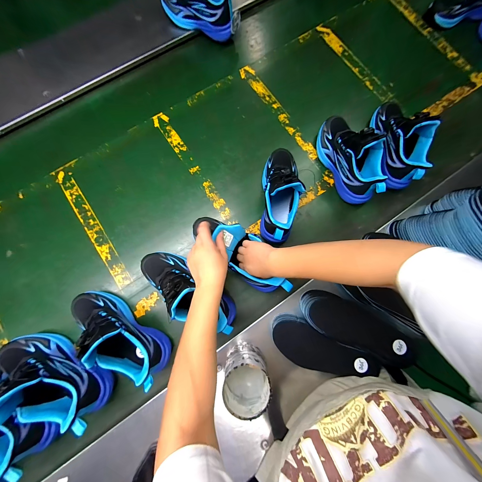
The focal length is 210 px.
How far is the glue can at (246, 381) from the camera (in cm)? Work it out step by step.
Edge pixels: (246, 342), (246, 420)
True size parallel to the image plane: about 15.2 cm
Size in the image = 420 - 342 = 78 px
Distance = focal length * true size / size in the image = 210 * 15.2 / 78 = 40.9 cm
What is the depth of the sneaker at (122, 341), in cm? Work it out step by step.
Edge pixels: (71, 301), (165, 366)
True size parallel to the image plane: about 23.0 cm
Size in the image = sqrt((165 - 71)^2 + (366 - 301)^2) = 114 px
Distance = focal length * true size / size in the image = 210 * 23.0 / 114 = 42.4 cm
